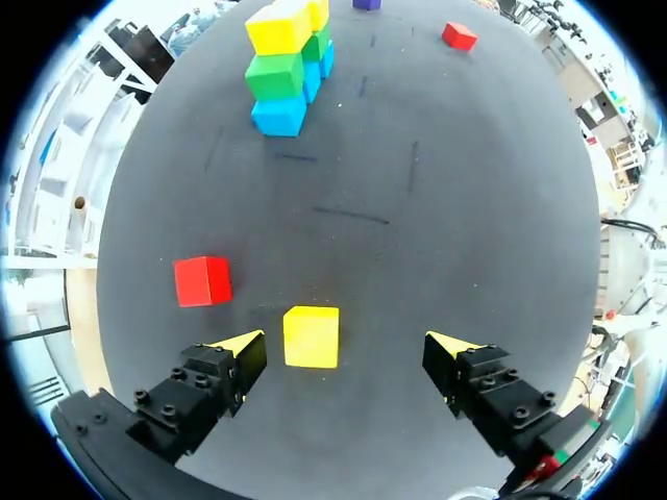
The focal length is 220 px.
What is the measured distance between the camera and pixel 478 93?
15.0 cm

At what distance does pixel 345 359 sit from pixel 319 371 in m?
0.021

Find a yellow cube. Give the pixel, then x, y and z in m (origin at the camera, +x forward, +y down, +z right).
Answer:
(312, 334), at (0.113, 0.044, -0.017)

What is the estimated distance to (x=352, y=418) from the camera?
138mm

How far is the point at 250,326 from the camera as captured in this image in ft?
0.467

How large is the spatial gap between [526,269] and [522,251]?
17 mm

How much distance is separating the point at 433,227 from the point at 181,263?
0.173 metres

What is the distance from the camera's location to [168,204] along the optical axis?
14.7 cm

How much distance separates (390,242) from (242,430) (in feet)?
0.695

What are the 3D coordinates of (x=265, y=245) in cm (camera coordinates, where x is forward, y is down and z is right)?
(14.5, -0.6, -5.4)

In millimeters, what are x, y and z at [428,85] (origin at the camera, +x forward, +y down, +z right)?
(150, -160, 81)

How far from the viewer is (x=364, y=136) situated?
14.8cm

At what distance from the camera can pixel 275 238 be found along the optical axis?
14.5 centimetres

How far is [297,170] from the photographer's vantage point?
147 mm

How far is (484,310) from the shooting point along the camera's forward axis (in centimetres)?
14.2
